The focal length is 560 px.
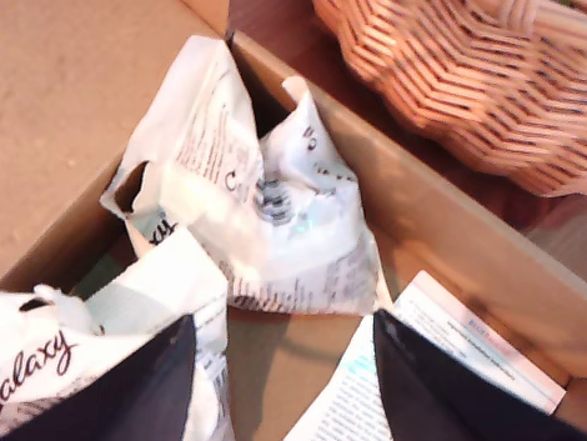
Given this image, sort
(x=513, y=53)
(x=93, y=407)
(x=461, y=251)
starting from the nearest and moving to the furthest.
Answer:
(x=93, y=407) < (x=513, y=53) < (x=461, y=251)

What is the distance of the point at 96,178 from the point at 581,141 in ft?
0.547

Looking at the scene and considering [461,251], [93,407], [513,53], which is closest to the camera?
[93,407]

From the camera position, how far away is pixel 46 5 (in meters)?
0.191

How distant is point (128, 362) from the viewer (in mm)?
104

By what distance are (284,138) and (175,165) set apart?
3.7 centimetres

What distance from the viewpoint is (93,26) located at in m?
0.192

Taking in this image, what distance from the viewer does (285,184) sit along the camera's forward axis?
18.6 cm

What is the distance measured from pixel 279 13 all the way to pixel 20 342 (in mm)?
196

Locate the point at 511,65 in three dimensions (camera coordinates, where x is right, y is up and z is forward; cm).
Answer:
(6.9, 4.9, 18.2)

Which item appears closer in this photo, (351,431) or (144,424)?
(144,424)

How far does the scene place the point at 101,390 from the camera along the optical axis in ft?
0.309

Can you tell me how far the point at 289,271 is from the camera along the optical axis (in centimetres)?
18.9

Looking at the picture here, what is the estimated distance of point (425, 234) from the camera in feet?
0.765

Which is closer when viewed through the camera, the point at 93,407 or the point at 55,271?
the point at 93,407

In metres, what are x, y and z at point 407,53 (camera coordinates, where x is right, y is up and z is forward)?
(0.041, 0.060, 0.204)

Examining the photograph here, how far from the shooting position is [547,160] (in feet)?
0.721

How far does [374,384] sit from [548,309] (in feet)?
0.245

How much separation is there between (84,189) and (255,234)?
5.8cm

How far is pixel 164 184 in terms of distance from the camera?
18.8cm

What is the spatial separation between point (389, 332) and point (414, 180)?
9.4cm

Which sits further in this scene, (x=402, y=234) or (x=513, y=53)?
(x=402, y=234)

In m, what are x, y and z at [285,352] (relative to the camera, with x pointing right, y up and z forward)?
(-0.004, -0.056, 0.239)
